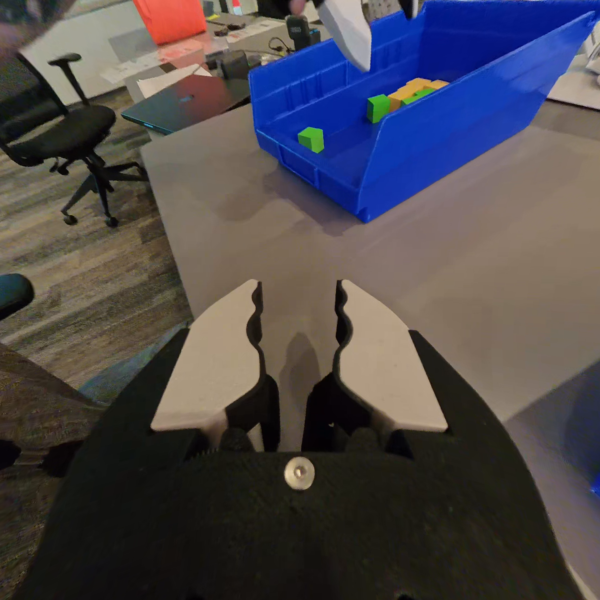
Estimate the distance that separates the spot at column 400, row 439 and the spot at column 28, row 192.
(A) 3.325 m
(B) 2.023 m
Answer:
(A)
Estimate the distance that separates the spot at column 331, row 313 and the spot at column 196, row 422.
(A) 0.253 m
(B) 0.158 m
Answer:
(B)
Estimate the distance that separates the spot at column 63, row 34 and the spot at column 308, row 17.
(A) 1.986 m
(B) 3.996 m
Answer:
(B)
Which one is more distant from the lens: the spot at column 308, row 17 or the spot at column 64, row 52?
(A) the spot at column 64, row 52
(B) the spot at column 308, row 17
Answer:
(A)
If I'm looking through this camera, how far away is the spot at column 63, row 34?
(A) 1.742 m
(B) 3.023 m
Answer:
(B)
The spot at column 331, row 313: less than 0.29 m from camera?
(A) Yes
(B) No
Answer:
(A)
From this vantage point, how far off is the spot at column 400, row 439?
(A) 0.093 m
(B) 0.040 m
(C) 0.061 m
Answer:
(C)
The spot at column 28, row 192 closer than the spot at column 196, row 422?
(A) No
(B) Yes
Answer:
(A)
